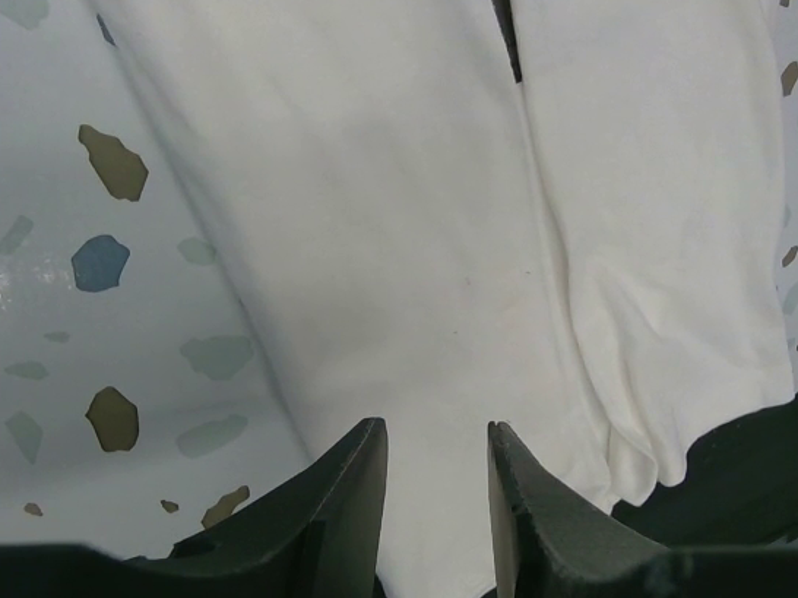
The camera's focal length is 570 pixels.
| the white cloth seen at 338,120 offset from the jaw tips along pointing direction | 7.6 cm |
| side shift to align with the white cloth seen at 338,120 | left: 2.9 cm |
